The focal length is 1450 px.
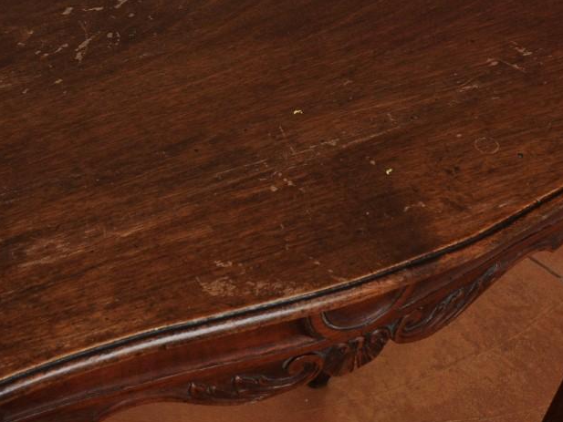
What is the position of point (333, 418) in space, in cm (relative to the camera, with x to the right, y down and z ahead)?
(6, 26, 184)

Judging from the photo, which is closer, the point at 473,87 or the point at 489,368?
the point at 473,87

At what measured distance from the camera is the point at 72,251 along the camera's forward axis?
99 cm

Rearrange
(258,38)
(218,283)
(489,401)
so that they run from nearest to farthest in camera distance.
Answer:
(218,283), (258,38), (489,401)

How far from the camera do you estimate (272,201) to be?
1042mm

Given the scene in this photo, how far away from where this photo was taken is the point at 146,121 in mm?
1089

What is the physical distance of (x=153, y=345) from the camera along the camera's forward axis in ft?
3.10

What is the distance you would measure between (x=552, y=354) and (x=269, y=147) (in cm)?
97

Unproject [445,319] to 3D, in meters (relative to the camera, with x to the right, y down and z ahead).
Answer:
(0.13, 0.08, 1.17)

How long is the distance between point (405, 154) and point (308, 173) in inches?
3.0

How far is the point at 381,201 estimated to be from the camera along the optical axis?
3.45ft

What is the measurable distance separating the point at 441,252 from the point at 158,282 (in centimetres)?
20

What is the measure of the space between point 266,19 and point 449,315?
0.28 metres

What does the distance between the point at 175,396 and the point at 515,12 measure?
1.45 feet

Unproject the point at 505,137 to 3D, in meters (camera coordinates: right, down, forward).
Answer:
(0.17, -0.06, 1.11)

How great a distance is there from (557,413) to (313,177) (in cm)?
51

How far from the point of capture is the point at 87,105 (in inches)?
43.1

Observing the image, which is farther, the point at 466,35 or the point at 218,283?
the point at 466,35

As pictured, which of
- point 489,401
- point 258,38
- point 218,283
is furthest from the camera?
point 489,401

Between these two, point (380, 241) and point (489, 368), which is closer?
point (380, 241)

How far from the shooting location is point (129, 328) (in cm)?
94

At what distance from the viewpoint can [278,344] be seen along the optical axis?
1.05m

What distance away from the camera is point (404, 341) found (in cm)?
113
